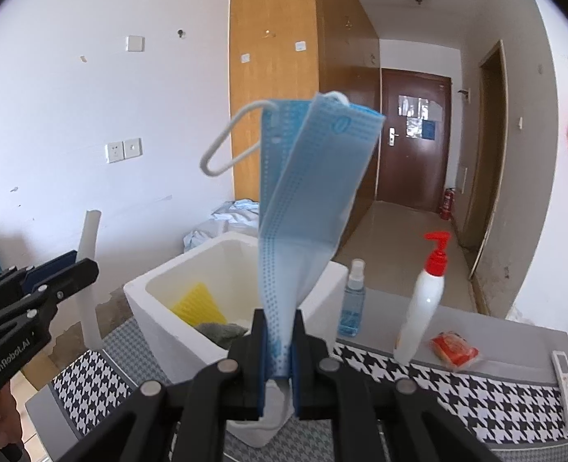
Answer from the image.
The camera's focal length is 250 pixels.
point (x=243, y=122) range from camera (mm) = 1438
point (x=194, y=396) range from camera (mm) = 56
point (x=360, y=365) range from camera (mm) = 311
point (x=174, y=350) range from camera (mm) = 180
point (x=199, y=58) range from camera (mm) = 1106
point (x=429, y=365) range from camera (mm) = 293
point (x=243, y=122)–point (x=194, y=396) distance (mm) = 1572
